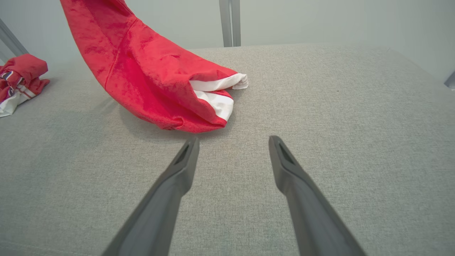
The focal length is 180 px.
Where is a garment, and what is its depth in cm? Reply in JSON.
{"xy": [168, 84], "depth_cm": 21.4}
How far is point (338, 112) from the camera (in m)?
0.27
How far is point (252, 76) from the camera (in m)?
0.34
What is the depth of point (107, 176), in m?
0.23
